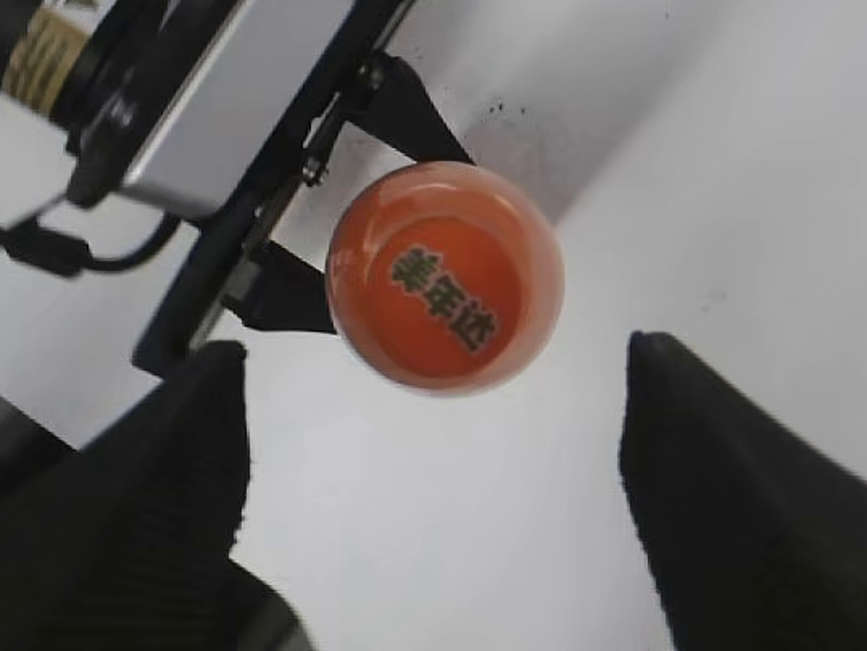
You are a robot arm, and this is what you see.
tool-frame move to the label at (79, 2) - 0.103 m left / 0.039 m up / 0.145 m forward
